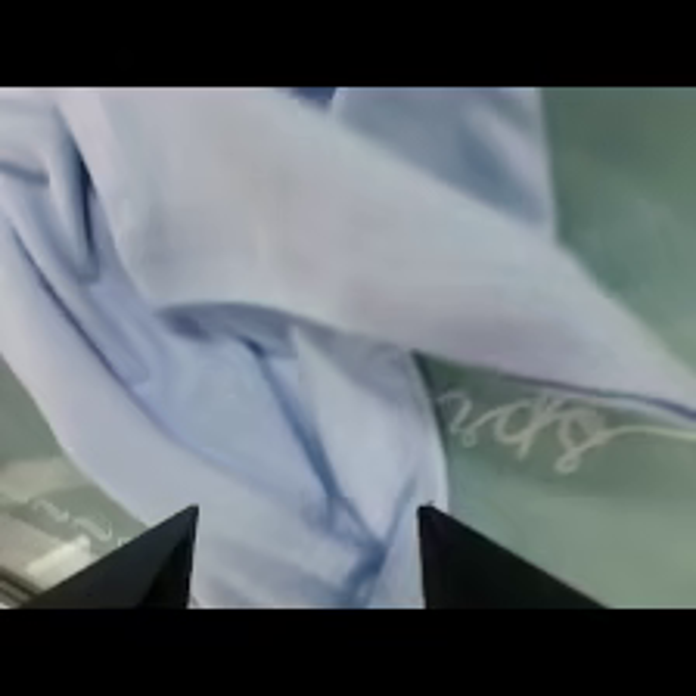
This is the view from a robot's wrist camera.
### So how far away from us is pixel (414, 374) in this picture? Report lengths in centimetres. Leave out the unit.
22.1

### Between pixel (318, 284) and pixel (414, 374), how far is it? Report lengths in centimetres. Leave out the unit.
4.1

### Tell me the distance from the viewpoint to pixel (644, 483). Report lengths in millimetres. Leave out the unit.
188

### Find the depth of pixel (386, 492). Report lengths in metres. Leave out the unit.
0.240

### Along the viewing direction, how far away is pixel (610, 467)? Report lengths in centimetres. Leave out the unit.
19.3

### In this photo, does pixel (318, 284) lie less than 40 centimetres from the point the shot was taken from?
yes

